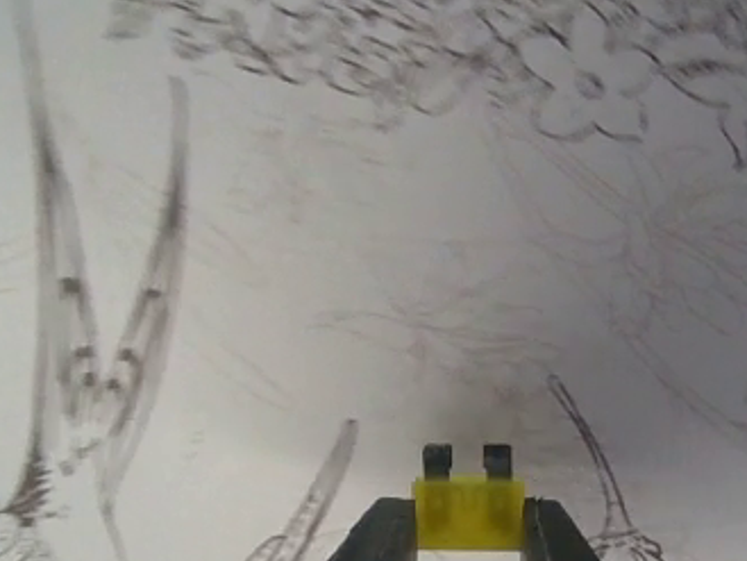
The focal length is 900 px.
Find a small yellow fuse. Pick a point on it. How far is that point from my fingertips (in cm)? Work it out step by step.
Where the fingertips would meet: at (442, 522), depth ≈ 14.9 cm
Small yellow fuse: at (466, 512), depth ≈ 14.6 cm
Forward = object depth - fingertip depth = 14.6 - 14.9 = -0.3 cm
Right of the fingertips ≈ 0.4 cm
Down from the fingertips ≈ -0.2 cm
Distance = √(forward² + right² + down²) = √((-0.3)² + 0.4² + (-0.2)²) = 0.5 cm
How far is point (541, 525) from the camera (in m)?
0.13
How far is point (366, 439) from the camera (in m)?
0.16
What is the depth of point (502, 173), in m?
0.14
